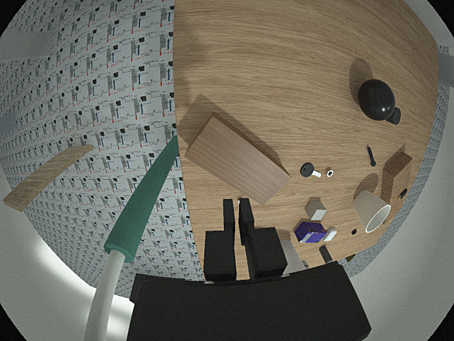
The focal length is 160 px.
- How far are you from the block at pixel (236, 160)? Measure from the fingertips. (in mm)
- Around 83 mm, I'd say.
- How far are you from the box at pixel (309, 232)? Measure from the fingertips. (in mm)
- Around 251 mm, I'd say.
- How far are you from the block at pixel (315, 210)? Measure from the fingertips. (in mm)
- Around 219 mm, I'd say.
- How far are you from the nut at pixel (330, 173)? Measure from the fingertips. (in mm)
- Around 226 mm, I'd say.
